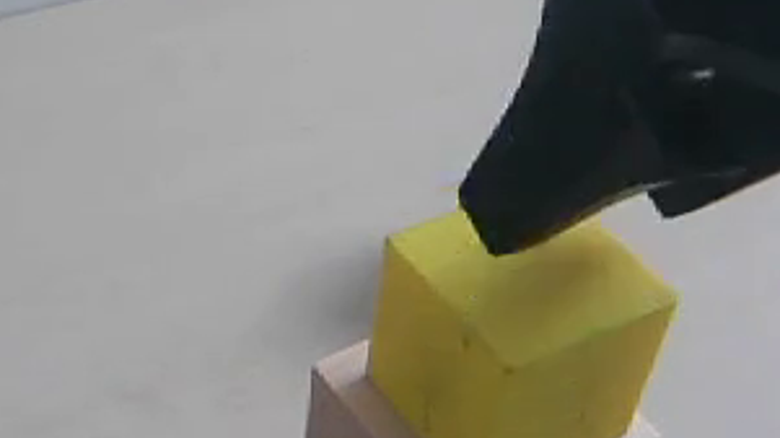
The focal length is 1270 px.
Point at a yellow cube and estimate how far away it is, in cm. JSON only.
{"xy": [514, 364], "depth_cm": 33.2}
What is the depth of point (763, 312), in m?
0.557
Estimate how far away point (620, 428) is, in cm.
38.9
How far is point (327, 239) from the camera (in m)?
0.574
